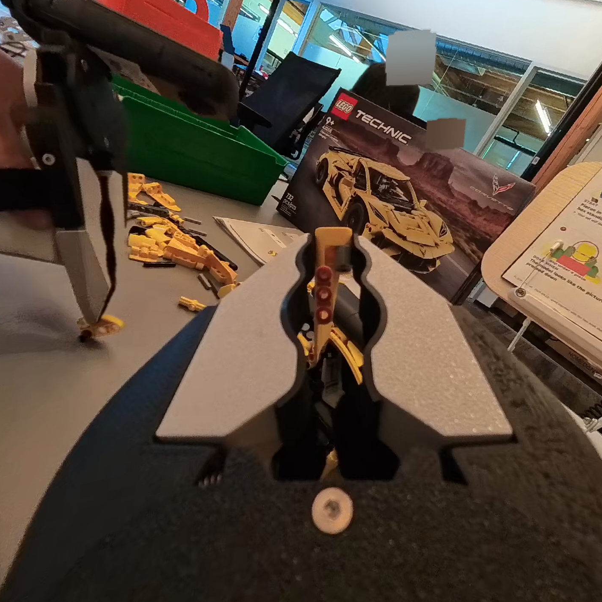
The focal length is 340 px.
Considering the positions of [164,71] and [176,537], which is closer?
[176,537]

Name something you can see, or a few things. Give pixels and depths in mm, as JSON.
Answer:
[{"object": "set box", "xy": [398, 193], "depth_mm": 552}, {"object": "yellow Technic sub-assembly", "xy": [325, 290], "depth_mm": 138}]

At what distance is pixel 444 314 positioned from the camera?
89 millimetres

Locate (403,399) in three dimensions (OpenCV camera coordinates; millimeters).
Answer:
(22, 20, 70)

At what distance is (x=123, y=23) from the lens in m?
0.196

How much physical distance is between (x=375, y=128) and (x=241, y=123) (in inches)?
30.38

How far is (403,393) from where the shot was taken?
71 mm

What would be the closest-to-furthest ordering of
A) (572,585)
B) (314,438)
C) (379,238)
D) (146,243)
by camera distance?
(572,585)
(314,438)
(146,243)
(379,238)

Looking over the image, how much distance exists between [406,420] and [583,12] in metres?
4.646

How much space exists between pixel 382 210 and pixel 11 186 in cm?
48.9

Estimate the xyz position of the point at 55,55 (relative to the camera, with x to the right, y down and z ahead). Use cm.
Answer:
(-12.6, -13.0, 18.7)

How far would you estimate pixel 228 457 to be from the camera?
6.5cm

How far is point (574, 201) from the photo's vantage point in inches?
16.51

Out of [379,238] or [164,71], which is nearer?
[164,71]

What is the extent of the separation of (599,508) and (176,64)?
259 mm

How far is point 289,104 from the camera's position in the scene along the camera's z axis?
1353mm

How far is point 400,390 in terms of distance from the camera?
0.071 meters

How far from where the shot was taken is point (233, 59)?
10.996 feet
